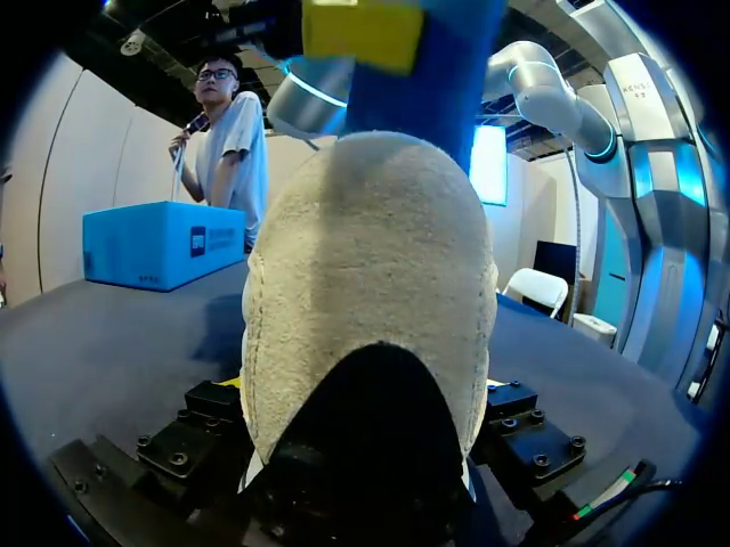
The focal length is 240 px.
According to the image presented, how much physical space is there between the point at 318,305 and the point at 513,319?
1.176 feet

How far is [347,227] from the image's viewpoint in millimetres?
65

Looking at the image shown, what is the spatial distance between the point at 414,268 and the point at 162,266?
1.257ft

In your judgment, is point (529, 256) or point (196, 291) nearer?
point (196, 291)

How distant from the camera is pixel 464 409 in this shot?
6.1cm

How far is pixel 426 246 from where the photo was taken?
0.065 meters

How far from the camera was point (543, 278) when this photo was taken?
96.9 centimetres

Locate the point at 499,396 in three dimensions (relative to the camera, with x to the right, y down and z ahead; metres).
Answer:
(0.052, 0.045, 0.074)

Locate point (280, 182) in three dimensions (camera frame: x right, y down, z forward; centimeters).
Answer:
(-82.9, -95.9, 217.8)

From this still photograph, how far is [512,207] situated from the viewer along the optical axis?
2034 millimetres

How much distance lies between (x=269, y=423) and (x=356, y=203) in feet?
0.230

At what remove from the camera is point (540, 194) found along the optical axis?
2.101 m

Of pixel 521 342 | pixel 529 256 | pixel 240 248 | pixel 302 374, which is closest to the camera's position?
pixel 302 374

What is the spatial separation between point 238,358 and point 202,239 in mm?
333

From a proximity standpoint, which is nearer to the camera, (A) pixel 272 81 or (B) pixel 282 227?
(B) pixel 282 227

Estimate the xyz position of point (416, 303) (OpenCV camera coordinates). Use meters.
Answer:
(0.014, 0.007, 0.063)

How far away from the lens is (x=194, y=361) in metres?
0.148

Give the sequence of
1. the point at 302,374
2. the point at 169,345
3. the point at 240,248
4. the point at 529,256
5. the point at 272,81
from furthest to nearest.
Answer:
the point at 272,81 > the point at 529,256 > the point at 240,248 > the point at 169,345 > the point at 302,374

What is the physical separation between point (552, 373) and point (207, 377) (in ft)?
0.962

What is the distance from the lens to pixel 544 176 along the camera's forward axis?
2094 mm

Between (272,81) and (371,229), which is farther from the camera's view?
(272,81)

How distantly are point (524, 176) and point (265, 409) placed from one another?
288.3cm

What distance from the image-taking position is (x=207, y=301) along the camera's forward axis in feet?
0.914
